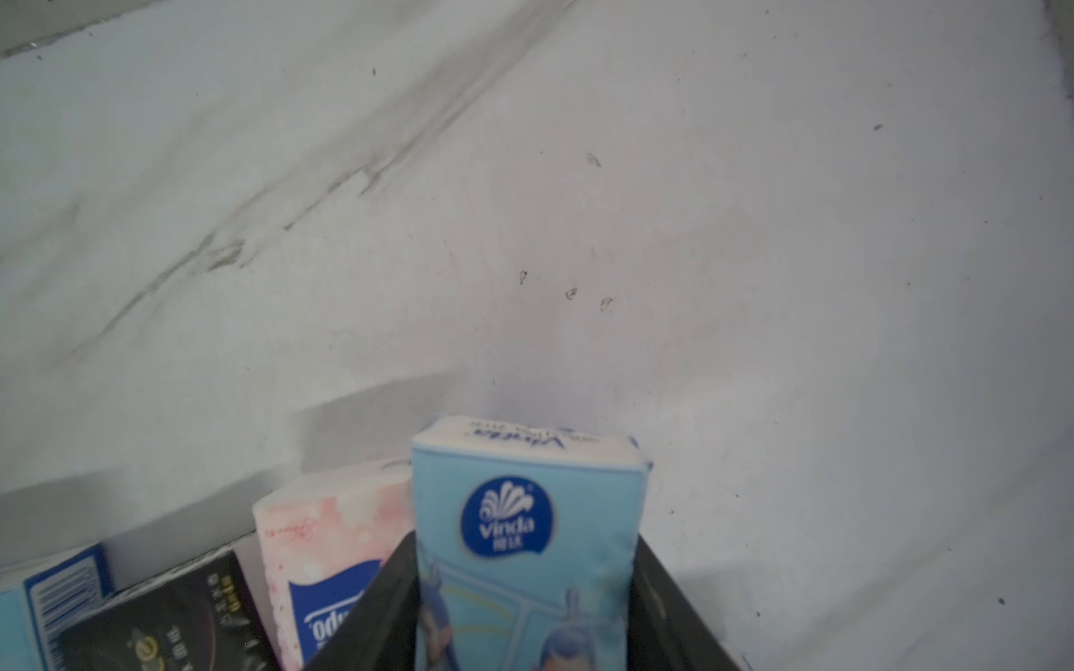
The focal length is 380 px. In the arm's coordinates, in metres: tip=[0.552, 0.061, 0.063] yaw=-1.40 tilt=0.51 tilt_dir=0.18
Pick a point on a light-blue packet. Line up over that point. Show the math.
Light-blue packet: at (523, 523)
Where the gripper would land: (525, 550)
Gap right in the image: about 0.000 m
Gap up in the image: about 0.015 m
Image right, in the arm's axes = (cos(yaw), sin(yaw)) = (cos(-1.40), sin(-1.40)) = (0.170, -0.985)
Image up, in the arm's axes = (-sin(yaw), cos(yaw)) = (0.985, 0.170)
Move = gap right * image right + gap up * image up = 0.000 * (0.170, -0.985) + 0.015 * (0.985, 0.170) = (0.015, 0.003) m
Goal = tip + move = (0.552, 0.061) + (0.015, 0.003) = (0.567, 0.064) m
Length of the move = sqrt(0.015^2 + 0.003^2) = 0.015 m
Lined up to begin with (within 0.02 m)? 0.015 < 0.02, so yes
